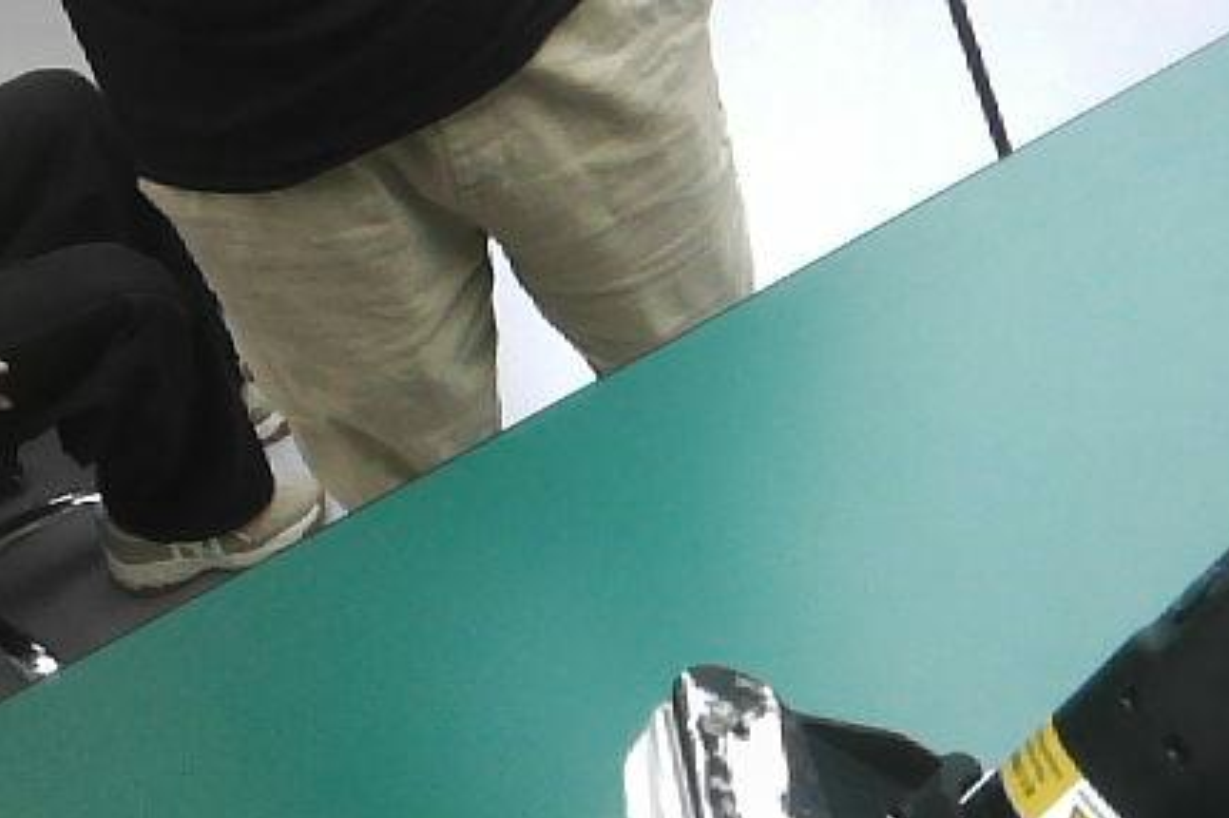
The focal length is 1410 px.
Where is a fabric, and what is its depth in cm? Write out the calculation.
Location: (588, 163)
Edge pixels: (247, 350), (726, 143)
Apparent size = √((726 − 247)² + (350 − 143)²) = 522 px
True size ≈ 35.1 cm
Depth = focal length × true size ÷ apparent size = 1410 × 35.1 ÷ 522 = 94.8 cm
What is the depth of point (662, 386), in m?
0.701
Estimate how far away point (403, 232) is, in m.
0.887
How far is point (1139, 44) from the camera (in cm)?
180.3
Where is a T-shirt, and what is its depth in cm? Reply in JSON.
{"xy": [235, 92], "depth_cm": 77.3}
